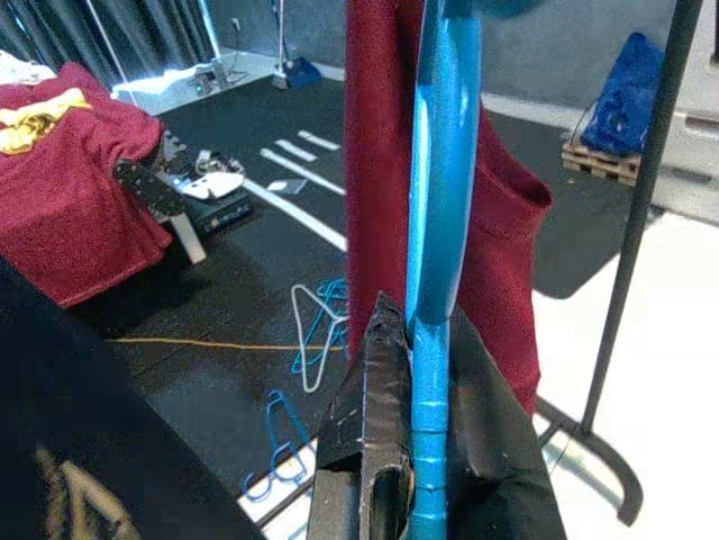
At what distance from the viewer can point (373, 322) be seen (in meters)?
0.08

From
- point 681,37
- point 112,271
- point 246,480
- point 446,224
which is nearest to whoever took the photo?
point 446,224

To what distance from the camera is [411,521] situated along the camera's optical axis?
0.205 ft

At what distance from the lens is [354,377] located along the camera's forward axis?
0.07 m

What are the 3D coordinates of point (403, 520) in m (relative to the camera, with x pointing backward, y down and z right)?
(-0.062, 0.035, 0.006)

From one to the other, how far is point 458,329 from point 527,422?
0.02 meters

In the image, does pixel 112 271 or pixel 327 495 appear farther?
pixel 112 271

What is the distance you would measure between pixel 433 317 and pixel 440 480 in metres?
0.02

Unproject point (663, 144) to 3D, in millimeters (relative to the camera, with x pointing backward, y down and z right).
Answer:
(-504, -137, 335)

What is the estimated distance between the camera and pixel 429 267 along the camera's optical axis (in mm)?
65

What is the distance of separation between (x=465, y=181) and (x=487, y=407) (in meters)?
0.03

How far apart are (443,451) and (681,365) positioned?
113.9 cm

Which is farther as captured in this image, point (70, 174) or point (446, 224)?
point (70, 174)

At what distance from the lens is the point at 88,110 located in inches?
45.61

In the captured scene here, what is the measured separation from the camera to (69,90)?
122.2 cm

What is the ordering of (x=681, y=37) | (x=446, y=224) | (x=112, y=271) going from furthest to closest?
(x=112, y=271) → (x=681, y=37) → (x=446, y=224)

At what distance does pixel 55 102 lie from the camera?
1153 mm

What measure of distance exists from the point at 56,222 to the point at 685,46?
1.16 m

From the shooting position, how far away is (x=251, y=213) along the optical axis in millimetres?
1674

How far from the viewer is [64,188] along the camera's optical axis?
1045 mm

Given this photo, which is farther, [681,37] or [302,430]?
[302,430]

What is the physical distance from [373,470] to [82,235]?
1182 millimetres

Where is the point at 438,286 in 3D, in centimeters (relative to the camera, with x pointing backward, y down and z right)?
(-6.6, 0.3, 1.1)
